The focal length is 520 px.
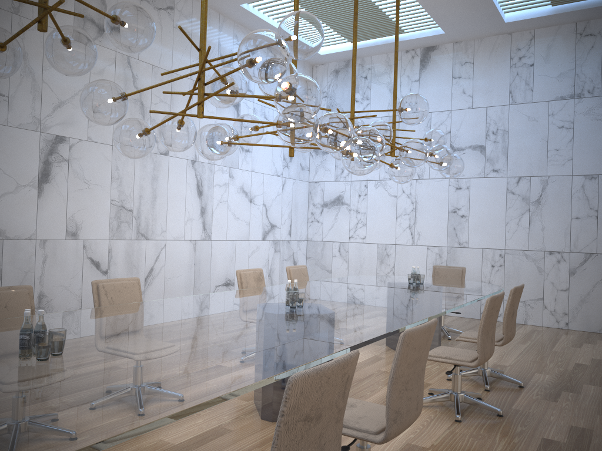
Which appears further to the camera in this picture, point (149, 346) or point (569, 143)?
point (569, 143)

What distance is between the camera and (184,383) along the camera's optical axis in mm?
2061

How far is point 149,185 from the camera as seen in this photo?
743cm

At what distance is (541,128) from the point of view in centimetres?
872

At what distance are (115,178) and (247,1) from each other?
350 cm

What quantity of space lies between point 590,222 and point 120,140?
757cm

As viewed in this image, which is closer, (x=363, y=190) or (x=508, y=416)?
(x=508, y=416)

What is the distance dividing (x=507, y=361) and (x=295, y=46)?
187 inches

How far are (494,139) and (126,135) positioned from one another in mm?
7305

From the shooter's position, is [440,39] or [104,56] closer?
[104,56]

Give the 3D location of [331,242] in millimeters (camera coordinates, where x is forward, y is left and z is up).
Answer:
(10796, -627, -359)

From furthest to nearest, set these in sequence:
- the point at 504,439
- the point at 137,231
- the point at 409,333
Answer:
1. the point at 137,231
2. the point at 504,439
3. the point at 409,333

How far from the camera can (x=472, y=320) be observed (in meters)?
8.98

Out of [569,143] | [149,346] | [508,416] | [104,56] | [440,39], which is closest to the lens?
[149,346]

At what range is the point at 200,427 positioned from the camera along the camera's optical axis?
3785 millimetres

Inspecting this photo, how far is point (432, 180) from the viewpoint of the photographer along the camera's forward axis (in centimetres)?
969

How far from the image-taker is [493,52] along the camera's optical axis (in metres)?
9.17

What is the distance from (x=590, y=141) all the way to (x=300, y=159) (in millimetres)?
5259

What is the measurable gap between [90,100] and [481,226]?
757 cm

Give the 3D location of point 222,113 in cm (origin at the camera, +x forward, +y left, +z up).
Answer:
(873, 131, 188)

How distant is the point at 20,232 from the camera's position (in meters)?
5.87

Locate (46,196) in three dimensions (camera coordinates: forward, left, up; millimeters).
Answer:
(6119, 2991, 342)

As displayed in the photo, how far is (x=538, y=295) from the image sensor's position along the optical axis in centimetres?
868
